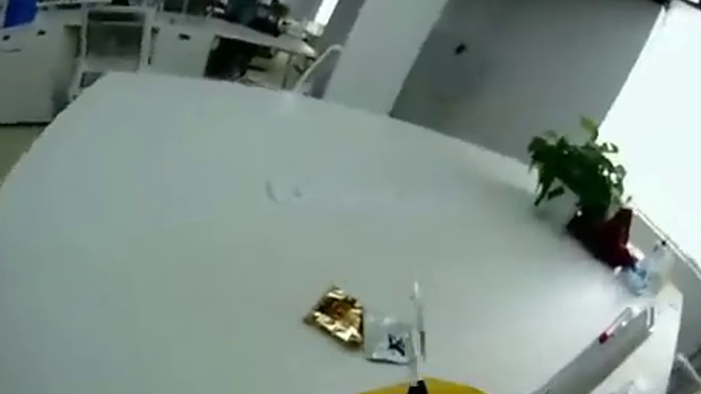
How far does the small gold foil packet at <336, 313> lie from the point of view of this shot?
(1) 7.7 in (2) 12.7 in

(2)

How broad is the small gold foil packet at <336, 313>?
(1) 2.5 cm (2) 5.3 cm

(2)

